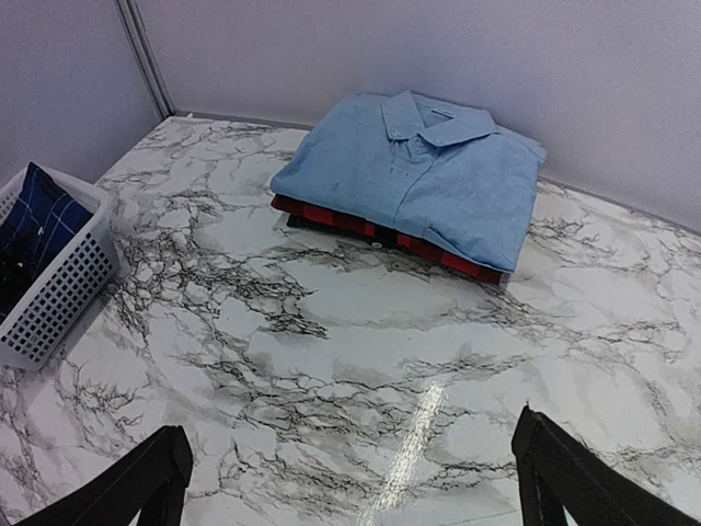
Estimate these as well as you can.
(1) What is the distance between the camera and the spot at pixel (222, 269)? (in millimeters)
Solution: Approximately 431 millimeters
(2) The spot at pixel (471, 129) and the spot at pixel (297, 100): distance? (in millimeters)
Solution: Approximately 315 millimeters
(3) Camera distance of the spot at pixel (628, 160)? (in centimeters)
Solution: Approximately 39.8 centimeters
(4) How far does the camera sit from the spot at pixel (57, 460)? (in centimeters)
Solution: Approximately 28.7 centimeters
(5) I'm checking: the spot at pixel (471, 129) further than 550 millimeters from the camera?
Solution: Nope
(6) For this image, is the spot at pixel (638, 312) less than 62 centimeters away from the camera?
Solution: Yep
